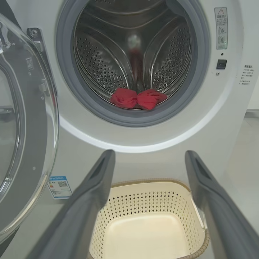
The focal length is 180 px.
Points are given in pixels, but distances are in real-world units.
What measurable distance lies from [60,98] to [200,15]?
344mm

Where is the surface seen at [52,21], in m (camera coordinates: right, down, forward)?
(-0.143, -0.203, 0.353)

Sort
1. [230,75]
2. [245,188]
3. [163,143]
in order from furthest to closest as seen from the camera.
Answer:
[245,188] → [163,143] → [230,75]

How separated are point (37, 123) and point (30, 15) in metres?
0.209

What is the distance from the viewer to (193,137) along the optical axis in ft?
1.502

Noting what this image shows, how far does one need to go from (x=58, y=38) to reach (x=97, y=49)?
366 mm

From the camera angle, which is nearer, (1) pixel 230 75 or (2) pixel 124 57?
(1) pixel 230 75

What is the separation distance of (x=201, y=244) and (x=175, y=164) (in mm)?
214

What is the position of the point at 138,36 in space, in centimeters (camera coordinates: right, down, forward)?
(3.3, -34.2, 65.7)

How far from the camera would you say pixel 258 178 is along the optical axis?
2.118ft

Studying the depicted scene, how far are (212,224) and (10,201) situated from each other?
11.51 inches

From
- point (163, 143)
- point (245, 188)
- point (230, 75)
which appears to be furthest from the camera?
point (245, 188)

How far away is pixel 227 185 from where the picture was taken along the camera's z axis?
24.63 inches

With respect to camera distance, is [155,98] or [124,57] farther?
[124,57]

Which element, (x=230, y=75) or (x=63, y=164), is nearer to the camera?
(x=230, y=75)

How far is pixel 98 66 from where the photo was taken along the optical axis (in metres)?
0.739

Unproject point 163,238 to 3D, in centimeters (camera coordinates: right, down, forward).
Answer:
(9.6, 31.8, 47.9)

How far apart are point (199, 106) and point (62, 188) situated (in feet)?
1.561

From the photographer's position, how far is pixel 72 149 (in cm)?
48.0

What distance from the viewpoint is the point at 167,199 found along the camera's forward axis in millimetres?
519

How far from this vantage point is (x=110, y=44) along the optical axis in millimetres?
697

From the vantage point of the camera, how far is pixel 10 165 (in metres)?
0.283

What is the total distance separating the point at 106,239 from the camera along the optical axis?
1.592 ft
